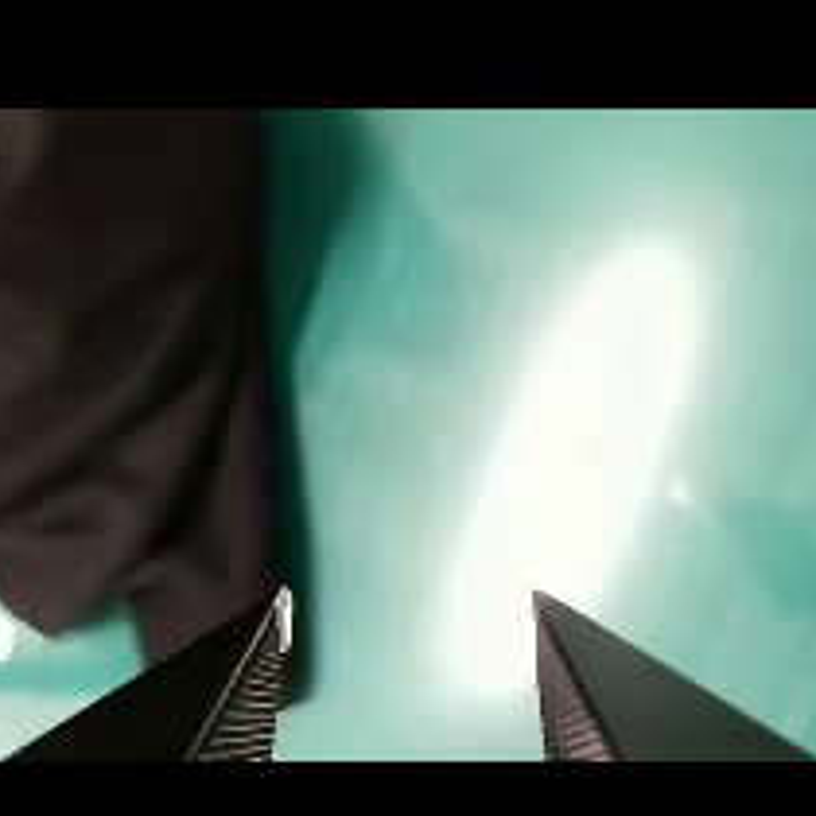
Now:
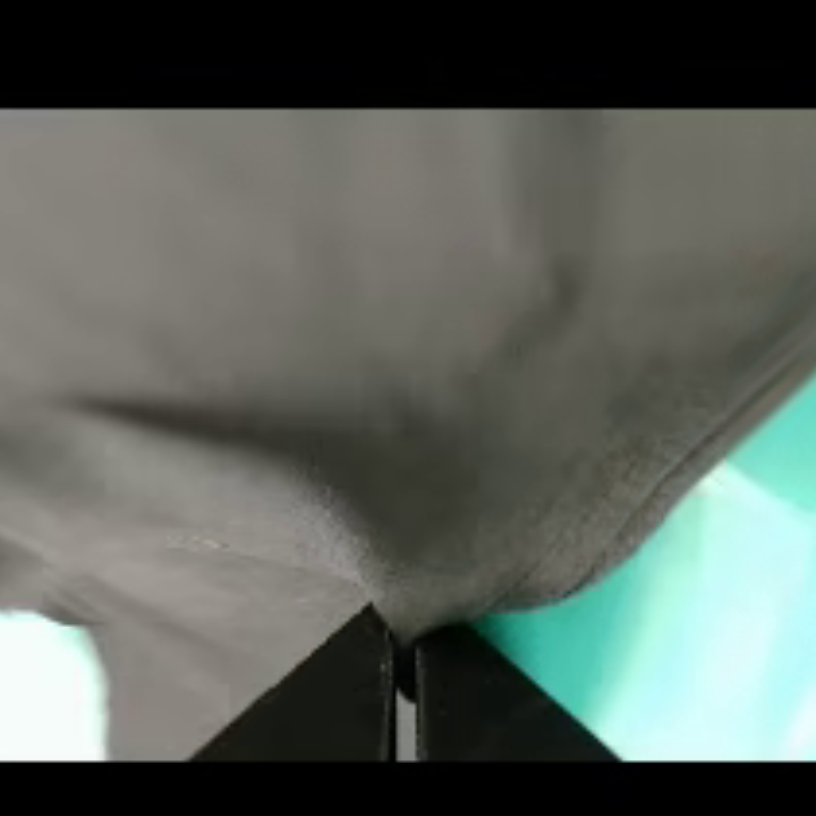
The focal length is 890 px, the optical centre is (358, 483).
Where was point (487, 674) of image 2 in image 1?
on the gripper
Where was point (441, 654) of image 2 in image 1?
on the gripper
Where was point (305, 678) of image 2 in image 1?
on the gripper
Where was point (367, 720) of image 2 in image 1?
on the gripper
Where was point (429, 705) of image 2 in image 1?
on the gripper
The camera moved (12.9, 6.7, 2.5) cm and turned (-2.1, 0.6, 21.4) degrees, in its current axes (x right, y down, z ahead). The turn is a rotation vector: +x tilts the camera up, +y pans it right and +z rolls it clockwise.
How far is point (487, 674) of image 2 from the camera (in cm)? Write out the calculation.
Match in image 1: it moves with the camera, so can't triangulate
Depth by eye ≈ 12.8 cm
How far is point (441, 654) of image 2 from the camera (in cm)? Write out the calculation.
Match in image 1: it moves with the camera, so can't triangulate
Depth by eye ≈ 13.6 cm
